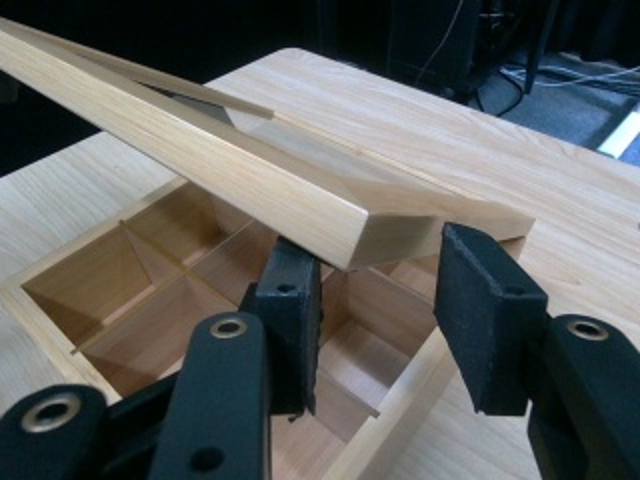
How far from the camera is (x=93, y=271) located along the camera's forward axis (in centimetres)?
29.2

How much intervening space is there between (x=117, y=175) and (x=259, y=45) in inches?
42.00

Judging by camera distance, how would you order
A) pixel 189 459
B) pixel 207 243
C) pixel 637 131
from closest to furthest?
pixel 189 459, pixel 207 243, pixel 637 131

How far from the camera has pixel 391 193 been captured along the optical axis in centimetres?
11.5

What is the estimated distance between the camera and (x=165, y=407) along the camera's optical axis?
0.067 meters

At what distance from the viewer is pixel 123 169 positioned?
464 mm

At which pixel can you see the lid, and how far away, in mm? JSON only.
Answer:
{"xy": [217, 151], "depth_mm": 104}

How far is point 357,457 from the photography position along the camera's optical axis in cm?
18.1

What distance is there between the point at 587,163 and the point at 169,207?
401 mm

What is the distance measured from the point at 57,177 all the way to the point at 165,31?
80.7cm

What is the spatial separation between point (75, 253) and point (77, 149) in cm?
27.2

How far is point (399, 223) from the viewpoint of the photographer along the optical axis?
9.6 centimetres

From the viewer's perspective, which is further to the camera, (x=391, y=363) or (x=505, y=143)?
(x=505, y=143)

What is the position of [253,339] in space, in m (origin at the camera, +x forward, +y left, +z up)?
(0.068, 0.010, -0.015)

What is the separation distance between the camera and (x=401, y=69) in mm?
1581

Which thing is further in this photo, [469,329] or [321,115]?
[321,115]

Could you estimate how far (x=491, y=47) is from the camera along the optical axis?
5.435 feet

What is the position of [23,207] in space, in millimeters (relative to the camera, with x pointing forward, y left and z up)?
(429, 287, 32)
